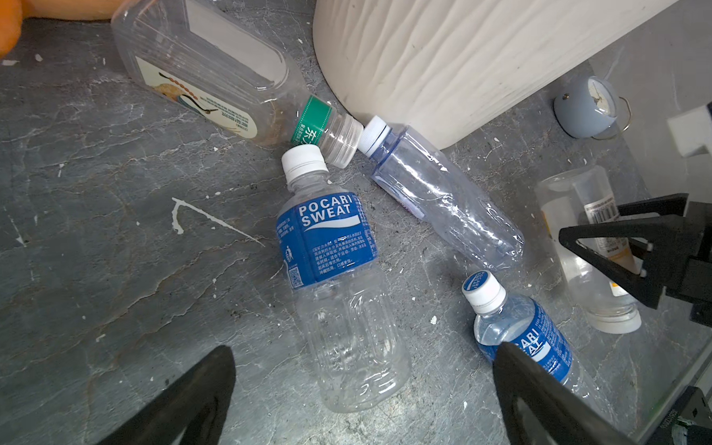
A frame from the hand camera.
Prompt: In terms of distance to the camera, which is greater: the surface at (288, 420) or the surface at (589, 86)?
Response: The surface at (589, 86)

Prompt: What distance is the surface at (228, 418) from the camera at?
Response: ~17.8 centimeters

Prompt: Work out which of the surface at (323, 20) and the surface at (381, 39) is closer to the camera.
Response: The surface at (381, 39)

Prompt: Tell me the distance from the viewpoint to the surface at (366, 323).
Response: ~16.1 centimeters

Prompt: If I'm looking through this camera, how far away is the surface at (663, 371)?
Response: ~36.7 centimeters

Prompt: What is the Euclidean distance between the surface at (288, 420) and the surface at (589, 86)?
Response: ~55.2 centimeters

